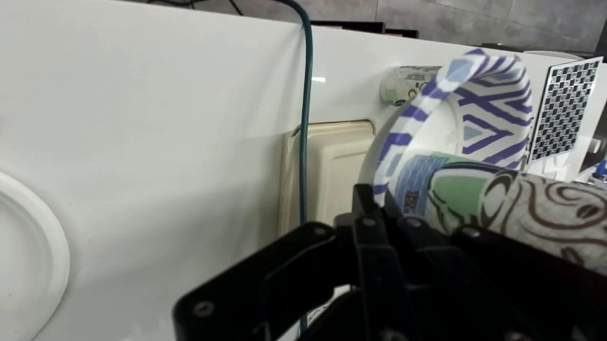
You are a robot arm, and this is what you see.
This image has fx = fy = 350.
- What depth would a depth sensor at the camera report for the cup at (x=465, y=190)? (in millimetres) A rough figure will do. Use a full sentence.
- The depth of the cup at (x=465, y=190) is 166 mm.
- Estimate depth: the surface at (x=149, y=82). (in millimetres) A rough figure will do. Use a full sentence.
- The range from the camera to the surface at (x=149, y=82) is 333 mm.
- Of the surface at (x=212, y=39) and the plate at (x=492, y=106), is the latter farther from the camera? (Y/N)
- N.
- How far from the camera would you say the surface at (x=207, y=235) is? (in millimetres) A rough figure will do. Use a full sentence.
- Looking through the camera, the surface at (x=207, y=235) is about 430 mm away.
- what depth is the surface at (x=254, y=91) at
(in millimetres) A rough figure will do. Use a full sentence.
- The estimated depth of the surface at (x=254, y=91) from the camera is 403 mm.
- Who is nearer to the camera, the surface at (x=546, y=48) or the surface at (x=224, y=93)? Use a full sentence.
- Checking the surface at (x=546, y=48) against the surface at (x=224, y=93), the one with less depth is the surface at (x=224, y=93).
